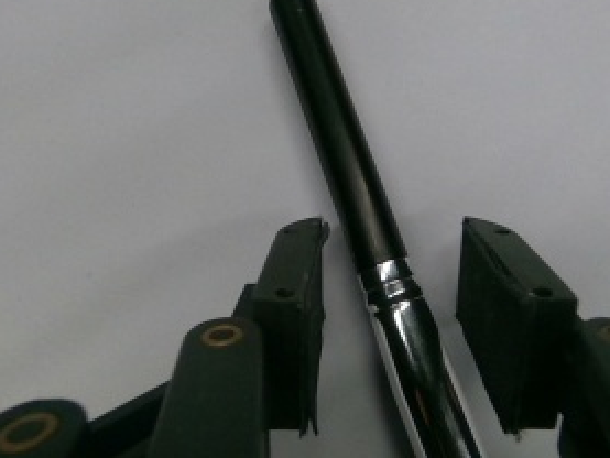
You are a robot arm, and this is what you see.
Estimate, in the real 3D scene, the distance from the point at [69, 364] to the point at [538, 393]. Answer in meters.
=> 0.100 m.
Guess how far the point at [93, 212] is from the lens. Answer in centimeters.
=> 12.1 cm.
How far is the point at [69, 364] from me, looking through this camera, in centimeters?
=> 11.4 cm.
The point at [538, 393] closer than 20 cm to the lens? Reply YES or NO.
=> YES.
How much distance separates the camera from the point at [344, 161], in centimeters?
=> 10.8 cm.
